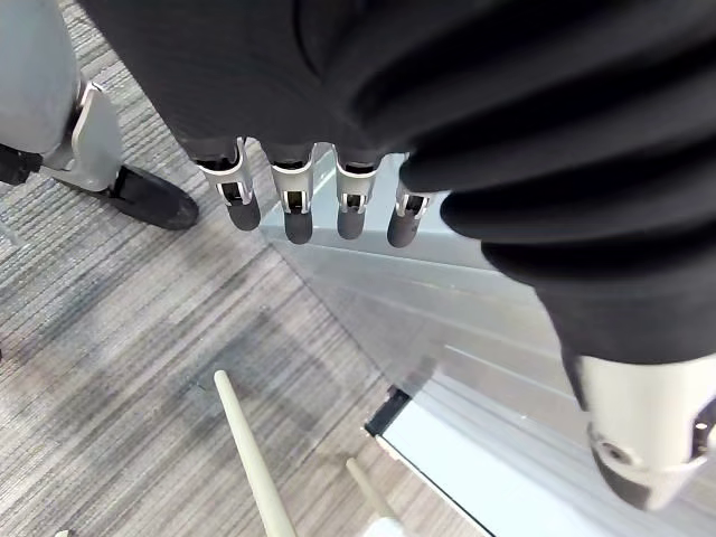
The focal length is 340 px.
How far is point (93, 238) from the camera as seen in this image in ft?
1.744

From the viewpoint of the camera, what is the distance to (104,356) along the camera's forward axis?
561 millimetres

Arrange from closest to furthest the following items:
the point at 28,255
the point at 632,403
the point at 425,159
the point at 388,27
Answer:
the point at 388,27, the point at 425,159, the point at 632,403, the point at 28,255

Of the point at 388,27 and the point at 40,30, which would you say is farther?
the point at 40,30

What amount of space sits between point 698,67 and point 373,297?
43.0 cm

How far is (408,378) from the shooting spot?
2.219 ft

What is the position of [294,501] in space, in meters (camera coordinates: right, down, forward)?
(-0.164, 0.501, 0.765)

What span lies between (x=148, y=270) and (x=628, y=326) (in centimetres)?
65.7

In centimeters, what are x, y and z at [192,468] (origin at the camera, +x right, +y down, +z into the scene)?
(-33.0, 35.7, 64.1)

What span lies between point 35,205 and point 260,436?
1.778 ft

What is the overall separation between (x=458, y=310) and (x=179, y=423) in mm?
579

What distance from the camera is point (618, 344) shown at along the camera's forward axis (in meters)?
0.070

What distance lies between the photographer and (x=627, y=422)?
0.340 feet

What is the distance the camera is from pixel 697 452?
10.9 centimetres

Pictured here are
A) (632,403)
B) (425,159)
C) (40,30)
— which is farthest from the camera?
(40,30)

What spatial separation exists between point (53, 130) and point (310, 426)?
2.171 feet

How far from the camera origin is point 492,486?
2.032ft

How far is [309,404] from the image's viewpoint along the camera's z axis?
0.735m

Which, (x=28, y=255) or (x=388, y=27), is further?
(x=28, y=255)

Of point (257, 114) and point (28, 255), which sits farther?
point (28, 255)

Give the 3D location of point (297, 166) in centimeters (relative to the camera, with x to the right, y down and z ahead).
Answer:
(-2.8, -4.4, 13.2)

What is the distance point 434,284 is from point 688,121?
10.25 inches

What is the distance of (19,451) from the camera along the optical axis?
0.527m
